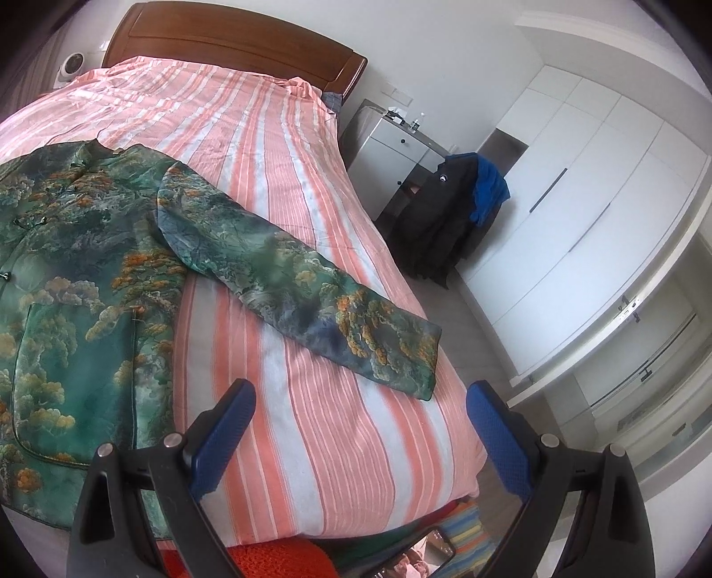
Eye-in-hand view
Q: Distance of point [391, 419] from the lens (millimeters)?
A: I'd estimate 294 mm.
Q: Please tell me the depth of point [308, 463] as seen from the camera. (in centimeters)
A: I'd say 21.7 cm.
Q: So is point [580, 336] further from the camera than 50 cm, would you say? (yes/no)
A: yes
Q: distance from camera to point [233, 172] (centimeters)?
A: 51.2 cm or so.
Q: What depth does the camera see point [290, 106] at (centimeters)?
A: Maybe 121.9 cm.
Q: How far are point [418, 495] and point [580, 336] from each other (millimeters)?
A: It comes to 1645 mm.
